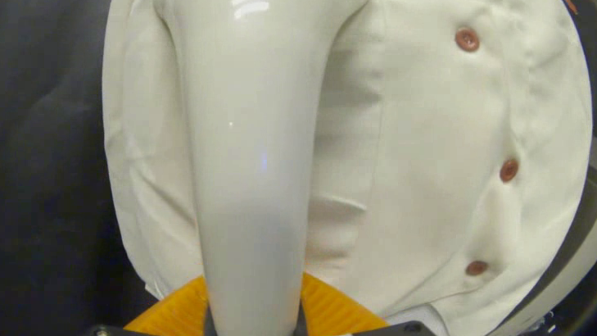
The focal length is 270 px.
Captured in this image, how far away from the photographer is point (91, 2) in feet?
0.663

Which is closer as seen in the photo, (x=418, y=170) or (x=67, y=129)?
(x=418, y=170)

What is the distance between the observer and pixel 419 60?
12.3cm

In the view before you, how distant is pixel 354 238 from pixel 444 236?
0.198ft

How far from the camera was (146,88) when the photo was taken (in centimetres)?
13.7

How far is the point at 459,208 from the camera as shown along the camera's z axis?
14.1cm

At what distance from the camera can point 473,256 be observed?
0.475 feet

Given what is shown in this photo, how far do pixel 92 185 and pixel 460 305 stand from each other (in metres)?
0.428

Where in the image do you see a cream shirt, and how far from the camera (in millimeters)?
[434, 129], 132 millimeters

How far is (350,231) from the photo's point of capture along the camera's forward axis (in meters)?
0.153

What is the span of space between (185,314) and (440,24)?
208 mm

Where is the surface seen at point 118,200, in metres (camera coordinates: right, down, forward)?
(-0.146, 0.032, 0.182)

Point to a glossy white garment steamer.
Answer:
[254, 129]

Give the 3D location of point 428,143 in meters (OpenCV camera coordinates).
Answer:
(0.072, -0.015, 0.135)

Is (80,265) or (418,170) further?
(80,265)

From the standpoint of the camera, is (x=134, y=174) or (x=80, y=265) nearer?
(x=134, y=174)

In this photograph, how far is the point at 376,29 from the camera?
118 millimetres

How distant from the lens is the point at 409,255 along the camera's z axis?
0.155 m

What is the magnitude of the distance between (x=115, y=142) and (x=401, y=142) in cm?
19.3
